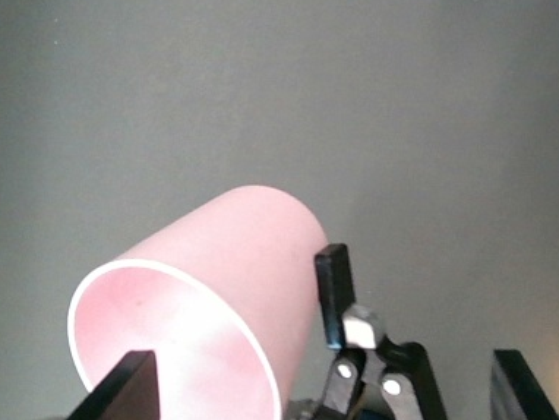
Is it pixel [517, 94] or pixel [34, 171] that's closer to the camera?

Pixel [517, 94].

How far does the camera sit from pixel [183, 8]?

52.7 centimetres.

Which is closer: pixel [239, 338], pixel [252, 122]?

Pixel [239, 338].

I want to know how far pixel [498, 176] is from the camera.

57.0 centimetres.

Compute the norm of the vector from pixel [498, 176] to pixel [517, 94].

9.2 centimetres.

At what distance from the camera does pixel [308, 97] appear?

55.6 centimetres.

